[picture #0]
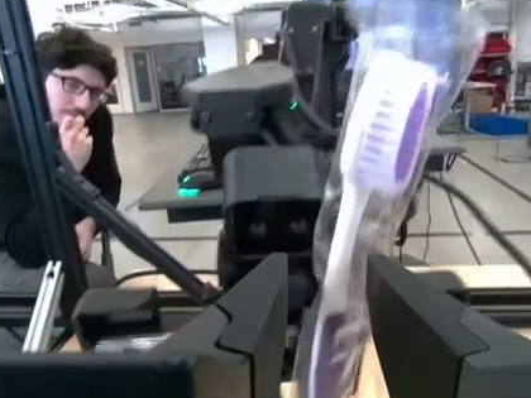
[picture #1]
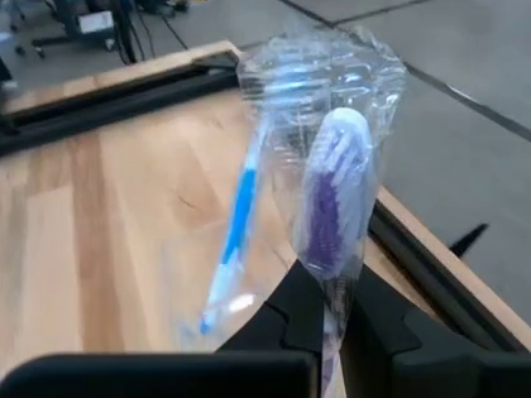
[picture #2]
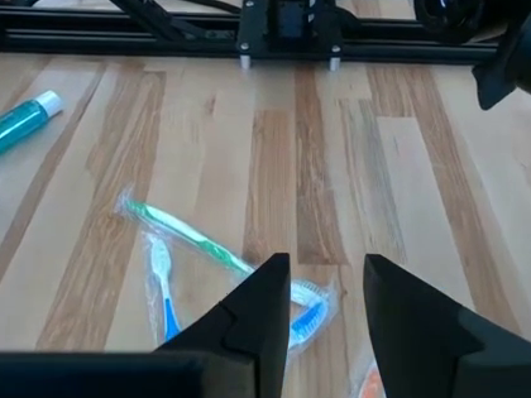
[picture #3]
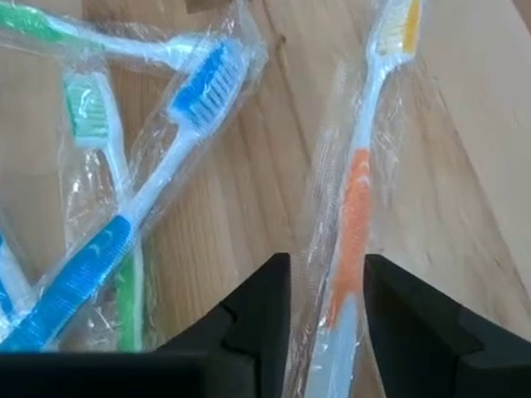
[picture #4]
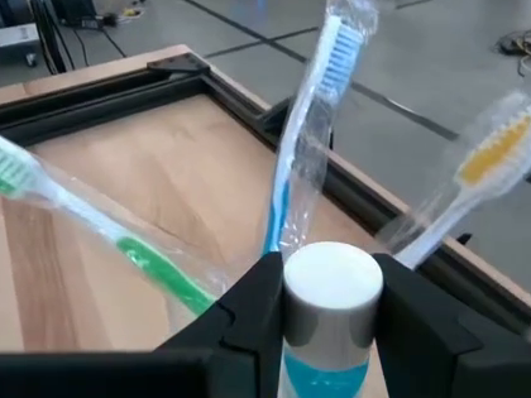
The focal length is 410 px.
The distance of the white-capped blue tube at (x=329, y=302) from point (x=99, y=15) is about 408 cm.
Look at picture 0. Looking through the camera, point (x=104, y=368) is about 4 cm away.
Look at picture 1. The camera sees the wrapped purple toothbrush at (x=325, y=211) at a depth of 8 cm.
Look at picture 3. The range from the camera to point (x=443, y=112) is 15 cm.
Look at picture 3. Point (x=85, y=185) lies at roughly 15 cm from the camera.
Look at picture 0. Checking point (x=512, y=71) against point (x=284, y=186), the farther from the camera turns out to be point (x=512, y=71).
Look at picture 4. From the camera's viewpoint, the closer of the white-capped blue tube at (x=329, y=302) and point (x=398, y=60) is the white-capped blue tube at (x=329, y=302).
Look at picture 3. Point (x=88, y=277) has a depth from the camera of 13 cm.
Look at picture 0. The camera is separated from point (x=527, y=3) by 436 cm.
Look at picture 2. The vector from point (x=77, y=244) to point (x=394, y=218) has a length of 26 cm.
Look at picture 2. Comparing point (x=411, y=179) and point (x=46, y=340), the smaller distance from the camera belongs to point (x=46, y=340).
